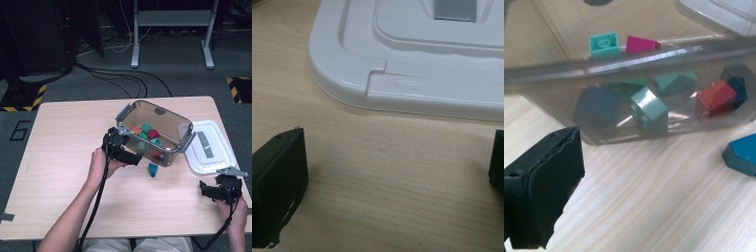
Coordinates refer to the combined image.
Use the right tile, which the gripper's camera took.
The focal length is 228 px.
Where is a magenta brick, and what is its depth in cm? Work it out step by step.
Location: (642, 44)
Edges: (626, 44), (659, 44)
Apparent span = 659 - 626 = 33 px
Physical span ≈ 3.6 cm
Depth = focal length * physical span / apparent span = 228 * 3.6 / 33 = 24.9 cm
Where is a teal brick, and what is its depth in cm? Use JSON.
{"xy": [606, 43], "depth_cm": 25.8}
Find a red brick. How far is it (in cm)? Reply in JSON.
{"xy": [715, 97], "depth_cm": 16.8}
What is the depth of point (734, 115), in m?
0.204
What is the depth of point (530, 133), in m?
0.236
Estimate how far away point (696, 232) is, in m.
0.189
